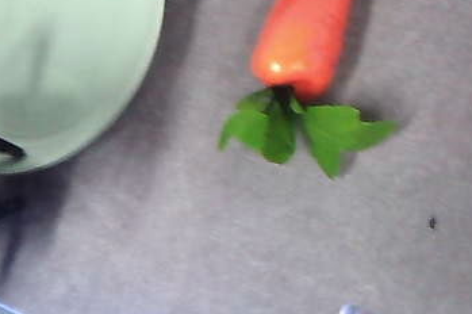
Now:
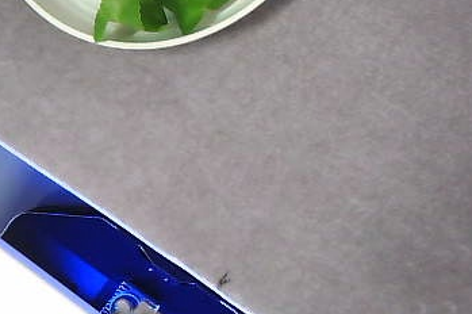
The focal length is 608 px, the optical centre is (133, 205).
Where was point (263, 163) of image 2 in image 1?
[167, 246]
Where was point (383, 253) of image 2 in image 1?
[293, 310]
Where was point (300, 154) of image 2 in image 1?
[198, 230]
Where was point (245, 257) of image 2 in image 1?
out of view
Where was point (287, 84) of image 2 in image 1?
[173, 168]
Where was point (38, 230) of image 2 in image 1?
out of view
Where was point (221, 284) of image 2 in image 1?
out of view
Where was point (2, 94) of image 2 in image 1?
out of view
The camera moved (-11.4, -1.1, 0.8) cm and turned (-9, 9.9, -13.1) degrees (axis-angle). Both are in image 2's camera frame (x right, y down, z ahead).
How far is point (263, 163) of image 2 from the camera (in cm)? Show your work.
In image 1: (167, 246)
Lens distortion: small
Corrected for the turn = (167, 246) rotated by (9, -9.9, 13.1) degrees = (63, 145)
Shift in x = 63 - 263 = -200 px
Pixels from centre = 63 - 133 = -70 px
Depth = (focal length * move right - pixels from centre * move ahead) / shift = (608 * (-11.4) - (-70) * 0.8) / (-200) = (-6931.2 - (-56)) / (-200) = -6875.2 / (-200) = 34.4 cm
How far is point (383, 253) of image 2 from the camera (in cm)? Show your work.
In image 1: (293, 310)
Lens distortion: small
Corrected for the turn = (293, 310) rotated by (9, -9.9, 13.1) degrees = (168, 233)
Shift in x = 168 - 383 = -215 px
Pixels from centre = 168 - 133 = 35 px
Depth = (focal length * move right - pixels from centre * move ahead) / shift = (608 * (-11.4) - 35 * 0.8) / (-215) = (-6931.2 - 28) / (-215) = -6959.2 / (-215) = 32.4 cm
